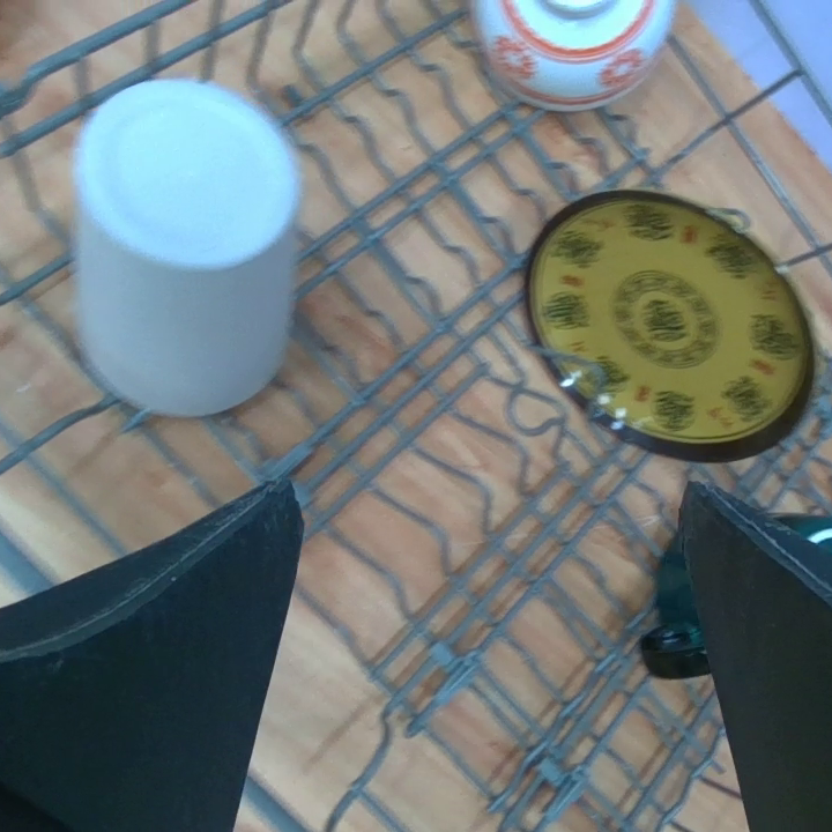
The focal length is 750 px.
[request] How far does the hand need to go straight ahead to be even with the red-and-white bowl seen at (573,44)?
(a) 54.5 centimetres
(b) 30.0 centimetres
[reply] (b) 30.0 centimetres
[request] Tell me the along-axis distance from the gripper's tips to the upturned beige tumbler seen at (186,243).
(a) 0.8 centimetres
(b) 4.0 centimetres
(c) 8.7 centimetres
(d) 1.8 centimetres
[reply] (c) 8.7 centimetres
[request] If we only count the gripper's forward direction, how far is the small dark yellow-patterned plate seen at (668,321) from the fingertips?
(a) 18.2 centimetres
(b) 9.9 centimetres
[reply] (a) 18.2 centimetres
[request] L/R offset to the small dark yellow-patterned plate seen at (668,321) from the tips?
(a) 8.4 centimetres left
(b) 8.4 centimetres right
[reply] (b) 8.4 centimetres right
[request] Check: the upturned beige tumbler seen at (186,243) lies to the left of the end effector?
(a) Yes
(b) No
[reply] (a) Yes
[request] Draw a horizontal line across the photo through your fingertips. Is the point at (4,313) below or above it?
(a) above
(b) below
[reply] (a) above
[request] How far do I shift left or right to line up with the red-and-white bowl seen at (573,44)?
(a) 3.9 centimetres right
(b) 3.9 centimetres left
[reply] (a) 3.9 centimetres right
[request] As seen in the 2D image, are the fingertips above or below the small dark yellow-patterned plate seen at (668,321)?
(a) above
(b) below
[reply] (b) below
